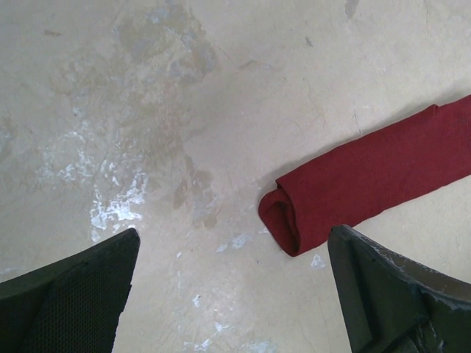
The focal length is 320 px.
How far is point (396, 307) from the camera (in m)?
0.089
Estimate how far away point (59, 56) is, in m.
0.276
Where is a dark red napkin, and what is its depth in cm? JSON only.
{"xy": [435, 147], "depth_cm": 33.6}
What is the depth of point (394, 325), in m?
0.091
